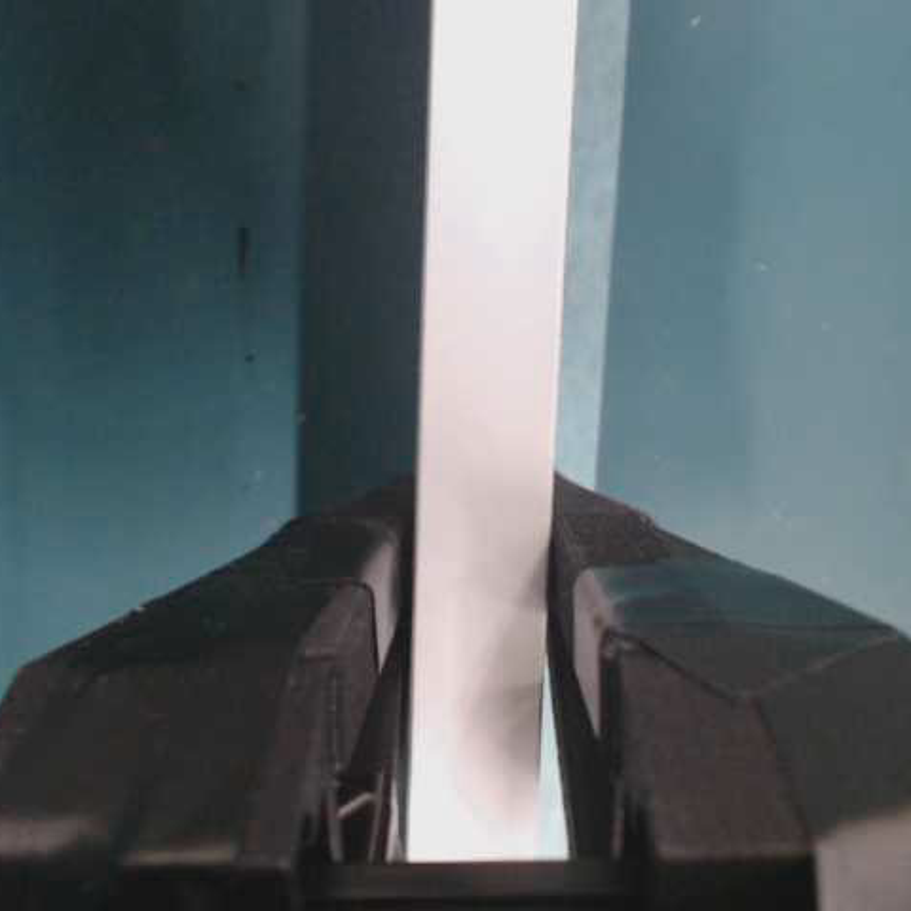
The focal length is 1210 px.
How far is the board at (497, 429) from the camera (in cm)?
12.7
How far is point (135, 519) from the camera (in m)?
0.179
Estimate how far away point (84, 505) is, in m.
0.179
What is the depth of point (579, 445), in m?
0.186
